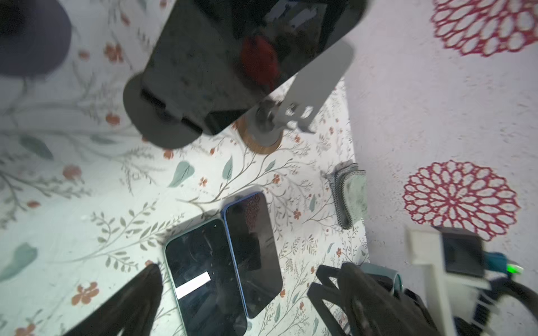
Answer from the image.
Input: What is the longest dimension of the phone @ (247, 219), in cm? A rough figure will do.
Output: 14 centimeters
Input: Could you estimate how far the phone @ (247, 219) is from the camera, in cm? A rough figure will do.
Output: 24 centimeters
